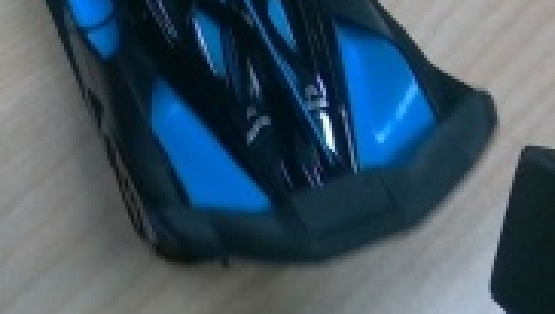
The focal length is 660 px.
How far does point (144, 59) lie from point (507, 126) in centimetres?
9.1

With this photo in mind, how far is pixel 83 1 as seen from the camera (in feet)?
0.451

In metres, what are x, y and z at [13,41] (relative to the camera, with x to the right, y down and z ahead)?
(-0.065, -0.029, 0.156)

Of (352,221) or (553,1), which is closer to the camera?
(352,221)

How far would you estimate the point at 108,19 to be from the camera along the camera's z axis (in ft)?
0.443

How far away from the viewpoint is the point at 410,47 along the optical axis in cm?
14.1

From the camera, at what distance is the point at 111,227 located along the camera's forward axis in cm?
14.3

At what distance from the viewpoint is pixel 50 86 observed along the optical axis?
0.153 m

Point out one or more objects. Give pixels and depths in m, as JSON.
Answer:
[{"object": "car", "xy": [245, 56], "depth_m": 0.131}]

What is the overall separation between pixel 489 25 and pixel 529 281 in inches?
4.05

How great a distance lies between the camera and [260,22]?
134 millimetres

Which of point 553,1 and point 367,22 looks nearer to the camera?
point 367,22

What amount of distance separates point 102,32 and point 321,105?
0.047 m

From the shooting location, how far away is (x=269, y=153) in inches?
4.94

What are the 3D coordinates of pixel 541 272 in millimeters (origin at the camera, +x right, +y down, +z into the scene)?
(33, 15, 93)

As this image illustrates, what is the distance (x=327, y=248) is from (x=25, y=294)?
0.209 feet

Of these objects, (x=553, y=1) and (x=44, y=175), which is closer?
(x=44, y=175)

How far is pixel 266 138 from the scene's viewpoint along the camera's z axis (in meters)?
0.126
